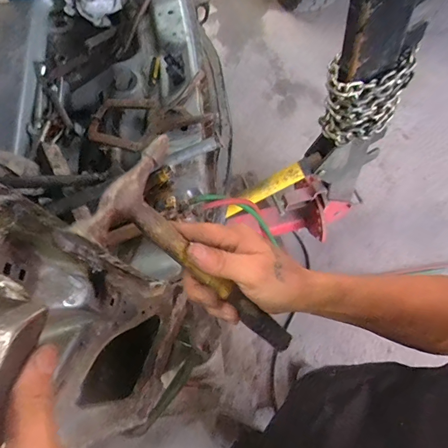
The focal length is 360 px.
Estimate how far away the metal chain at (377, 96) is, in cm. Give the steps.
Opposite edges: (338, 54), (338, 147)
True size across the view ~ 24.4 cm
Size in the image = 147 - 54 = 93 px
Distance = focal length * true size / size in the image = 360 * 24.4 / 93 = 94.5 cm
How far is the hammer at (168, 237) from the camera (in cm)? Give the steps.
Opposite edges: (152, 141), (283, 351)
True size across the view ~ 22.6 cm
Size in the image = sqrt((283 - 152)**2 + (351 - 141)**2) = 248 px
Distance = focal length * true size / size in the image = 360 * 22.6 / 248 = 32.8 cm
